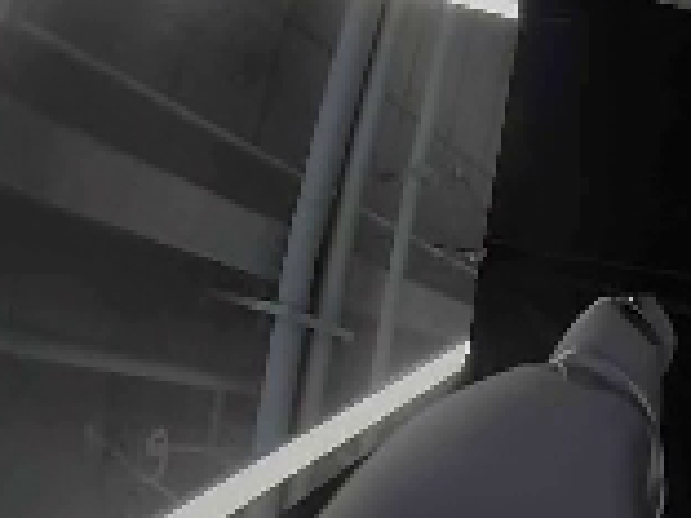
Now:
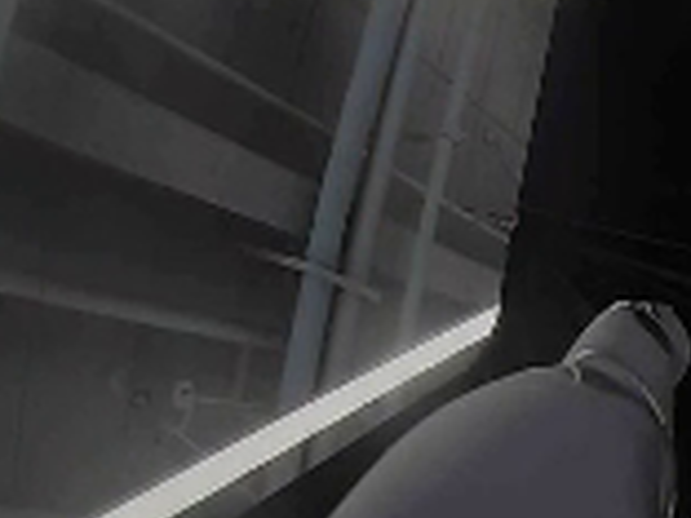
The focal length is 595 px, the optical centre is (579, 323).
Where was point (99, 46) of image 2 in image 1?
[67, 95]
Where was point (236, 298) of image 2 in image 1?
[209, 344]
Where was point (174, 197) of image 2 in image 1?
[144, 244]
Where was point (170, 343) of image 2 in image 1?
[144, 391]
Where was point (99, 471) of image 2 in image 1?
out of view
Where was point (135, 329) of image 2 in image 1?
[108, 378]
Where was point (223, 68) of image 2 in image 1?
[190, 114]
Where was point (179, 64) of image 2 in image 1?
[146, 111]
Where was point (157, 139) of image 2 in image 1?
[126, 187]
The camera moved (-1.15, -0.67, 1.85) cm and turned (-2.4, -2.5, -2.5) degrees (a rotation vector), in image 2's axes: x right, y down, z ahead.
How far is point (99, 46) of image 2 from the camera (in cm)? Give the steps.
Match in image 1: (67, 95)
Lens distortion: too large to triangulate
Depth ≈ 160.1 cm
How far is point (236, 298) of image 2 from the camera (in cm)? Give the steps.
Match in image 1: (209, 344)
Lens distortion: too large to triangulate
Depth ≈ 221.2 cm
